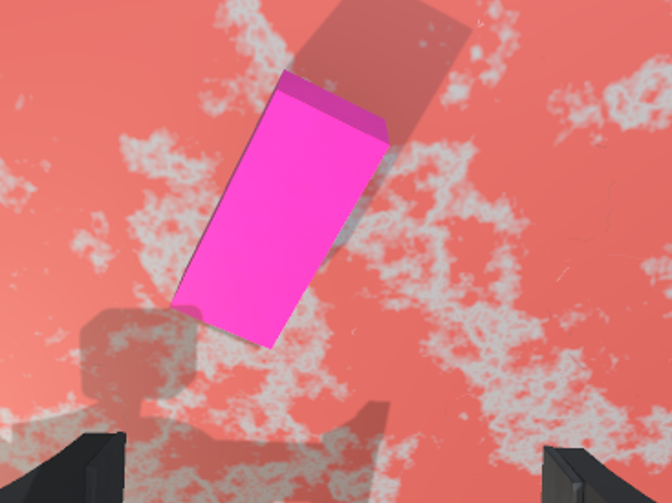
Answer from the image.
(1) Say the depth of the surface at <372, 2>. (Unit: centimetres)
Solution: I'd say 20.5 centimetres.
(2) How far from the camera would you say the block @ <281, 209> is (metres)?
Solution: Its depth is about 0.213 metres.
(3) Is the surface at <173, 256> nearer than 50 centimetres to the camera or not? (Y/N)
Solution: Y
